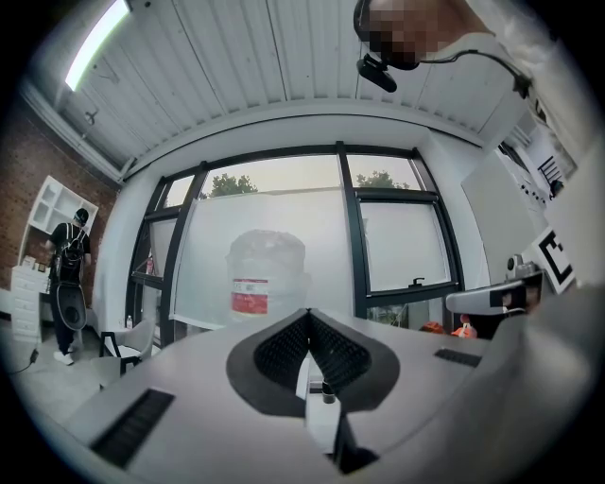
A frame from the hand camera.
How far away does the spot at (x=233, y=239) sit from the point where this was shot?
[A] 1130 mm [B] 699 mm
A

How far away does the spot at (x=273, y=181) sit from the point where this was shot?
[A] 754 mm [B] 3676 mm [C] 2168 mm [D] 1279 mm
D

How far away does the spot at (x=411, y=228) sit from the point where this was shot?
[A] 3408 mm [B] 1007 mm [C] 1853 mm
B

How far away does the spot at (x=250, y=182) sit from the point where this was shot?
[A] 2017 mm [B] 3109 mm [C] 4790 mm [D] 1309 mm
D

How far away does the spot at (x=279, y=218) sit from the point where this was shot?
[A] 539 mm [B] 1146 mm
B

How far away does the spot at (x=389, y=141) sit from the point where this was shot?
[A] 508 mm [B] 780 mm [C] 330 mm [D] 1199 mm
D

